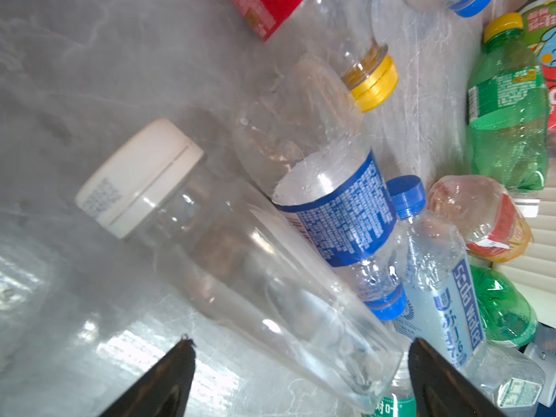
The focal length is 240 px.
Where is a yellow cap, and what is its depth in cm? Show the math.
Position in the image: (373, 91)
Endpoints: (368, 76), (388, 96)
Apparent size = √((388 − 368)² + (96 − 76)²) = 28 px
True size ≈ 1.6 cm
Distance from the camera = focal length × true size ÷ apparent size = 240 × 1.6 ÷ 28 = 13.7 cm
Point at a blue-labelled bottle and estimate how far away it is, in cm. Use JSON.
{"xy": [440, 319], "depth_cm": 17.4}
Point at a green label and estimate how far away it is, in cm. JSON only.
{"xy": [496, 94], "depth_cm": 22.4}
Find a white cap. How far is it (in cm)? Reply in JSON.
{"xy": [148, 167], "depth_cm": 7.2}
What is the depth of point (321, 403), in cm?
19.5
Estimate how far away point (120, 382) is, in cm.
12.1
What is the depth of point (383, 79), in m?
0.133
